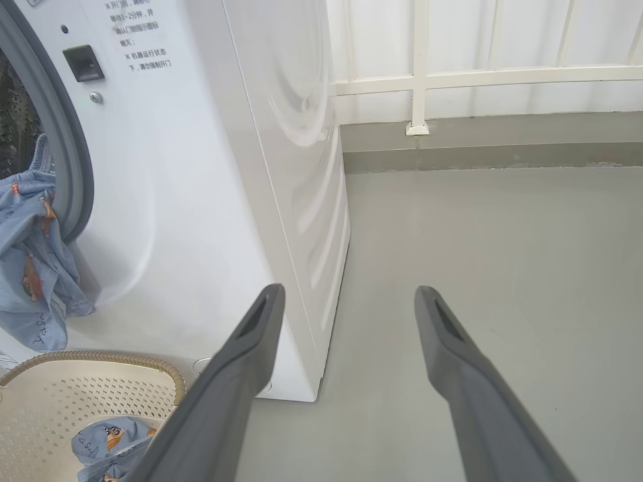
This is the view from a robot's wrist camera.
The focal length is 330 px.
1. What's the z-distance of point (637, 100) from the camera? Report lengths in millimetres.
That's 906 mm.
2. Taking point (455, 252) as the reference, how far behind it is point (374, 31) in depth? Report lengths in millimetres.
201 mm farther.
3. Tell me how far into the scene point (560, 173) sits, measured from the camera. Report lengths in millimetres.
Approximately 841 mm.
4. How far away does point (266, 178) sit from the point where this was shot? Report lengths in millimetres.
285 mm from the camera.
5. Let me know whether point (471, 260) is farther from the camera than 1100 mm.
nope
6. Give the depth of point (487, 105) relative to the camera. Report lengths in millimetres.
Looks like 1004 mm.
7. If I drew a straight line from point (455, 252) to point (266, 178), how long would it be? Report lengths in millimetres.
510 mm or so.
